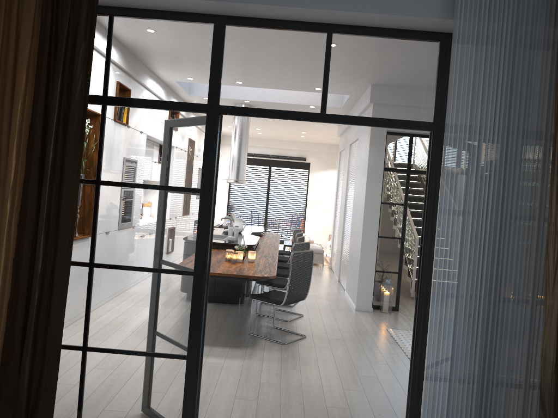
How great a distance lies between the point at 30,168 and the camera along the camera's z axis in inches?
105

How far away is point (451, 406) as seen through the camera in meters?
2.69

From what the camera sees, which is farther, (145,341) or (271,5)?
(145,341)

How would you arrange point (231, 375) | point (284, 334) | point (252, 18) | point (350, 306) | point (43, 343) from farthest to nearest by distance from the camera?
point (350, 306)
point (284, 334)
point (231, 375)
point (252, 18)
point (43, 343)

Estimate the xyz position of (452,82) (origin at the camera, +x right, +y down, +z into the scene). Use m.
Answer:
(0.97, -0.64, 2.70)

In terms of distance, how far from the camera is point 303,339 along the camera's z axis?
216 inches

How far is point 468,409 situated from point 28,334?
8.05 feet

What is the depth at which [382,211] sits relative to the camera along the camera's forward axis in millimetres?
7329

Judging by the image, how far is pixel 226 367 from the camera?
14.6ft

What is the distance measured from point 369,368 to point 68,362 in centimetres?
286

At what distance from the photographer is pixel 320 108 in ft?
9.75

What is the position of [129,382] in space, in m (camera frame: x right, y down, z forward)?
(-0.93, 1.16, 3.00)

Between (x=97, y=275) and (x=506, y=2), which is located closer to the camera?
(x=506, y=2)

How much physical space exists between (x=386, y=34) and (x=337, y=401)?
281cm

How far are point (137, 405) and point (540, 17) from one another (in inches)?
130

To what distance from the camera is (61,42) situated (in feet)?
8.65

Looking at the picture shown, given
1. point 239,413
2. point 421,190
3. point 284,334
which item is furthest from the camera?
point 421,190

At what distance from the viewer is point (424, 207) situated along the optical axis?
2.98 m

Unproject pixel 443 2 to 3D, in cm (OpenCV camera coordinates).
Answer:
(94, -110, 274)

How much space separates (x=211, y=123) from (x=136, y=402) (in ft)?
5.87

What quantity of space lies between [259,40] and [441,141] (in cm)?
128

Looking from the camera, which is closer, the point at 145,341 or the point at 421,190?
the point at 145,341

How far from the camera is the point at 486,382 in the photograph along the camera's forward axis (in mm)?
2723
